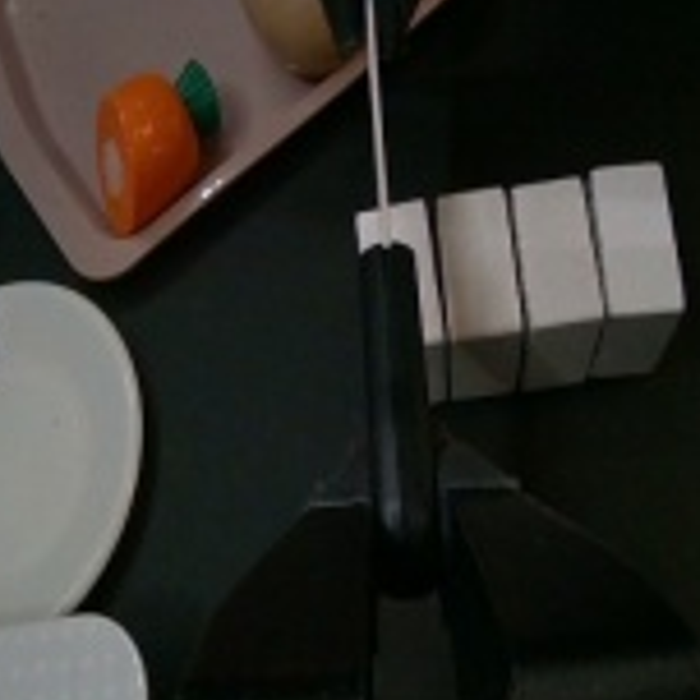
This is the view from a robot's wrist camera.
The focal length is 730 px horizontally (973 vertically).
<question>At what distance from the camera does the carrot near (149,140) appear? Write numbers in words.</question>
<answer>Twenty-seven centimetres</answer>
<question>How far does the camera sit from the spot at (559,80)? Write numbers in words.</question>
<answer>Thirty centimetres</answer>
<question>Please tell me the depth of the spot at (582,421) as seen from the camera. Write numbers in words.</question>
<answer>Twenty-five centimetres</answer>
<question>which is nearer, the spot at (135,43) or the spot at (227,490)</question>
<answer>The spot at (227,490)</answer>
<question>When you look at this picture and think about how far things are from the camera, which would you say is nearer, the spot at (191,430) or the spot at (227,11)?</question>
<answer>The spot at (191,430)</answer>
